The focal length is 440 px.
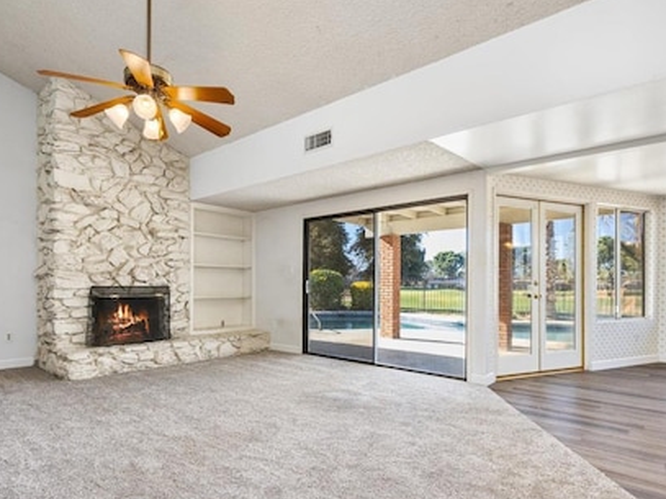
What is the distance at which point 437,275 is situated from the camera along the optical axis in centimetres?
714

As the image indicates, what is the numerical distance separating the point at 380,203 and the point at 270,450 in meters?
3.89

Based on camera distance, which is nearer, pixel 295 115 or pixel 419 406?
pixel 419 406

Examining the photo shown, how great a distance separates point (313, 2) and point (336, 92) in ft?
3.27

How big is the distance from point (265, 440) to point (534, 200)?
14.5 feet

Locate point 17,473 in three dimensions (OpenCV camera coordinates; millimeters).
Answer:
(-1842, 1307, 2344)

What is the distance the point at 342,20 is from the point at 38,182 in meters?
4.74

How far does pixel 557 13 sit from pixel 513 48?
12.6 inches

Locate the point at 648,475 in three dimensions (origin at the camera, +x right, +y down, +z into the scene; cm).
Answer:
(185, 134, 260)

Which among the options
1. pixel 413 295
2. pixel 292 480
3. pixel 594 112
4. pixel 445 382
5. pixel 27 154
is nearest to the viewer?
pixel 292 480

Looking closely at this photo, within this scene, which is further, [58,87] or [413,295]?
[413,295]

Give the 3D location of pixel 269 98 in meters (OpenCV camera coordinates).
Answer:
(-0.71, -1.61, 4.89)

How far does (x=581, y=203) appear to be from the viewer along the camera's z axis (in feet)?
19.6

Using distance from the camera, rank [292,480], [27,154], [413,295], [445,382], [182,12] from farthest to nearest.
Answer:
[413,295]
[27,154]
[445,382]
[182,12]
[292,480]

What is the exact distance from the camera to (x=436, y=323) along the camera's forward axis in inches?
308

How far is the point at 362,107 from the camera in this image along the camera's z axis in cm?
444

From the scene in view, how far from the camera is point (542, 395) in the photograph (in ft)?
14.6

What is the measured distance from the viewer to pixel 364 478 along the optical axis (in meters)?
2.41

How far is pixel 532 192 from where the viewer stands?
551 cm

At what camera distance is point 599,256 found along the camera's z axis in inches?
242

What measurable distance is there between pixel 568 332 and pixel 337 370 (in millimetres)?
3044

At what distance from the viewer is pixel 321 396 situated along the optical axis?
422cm
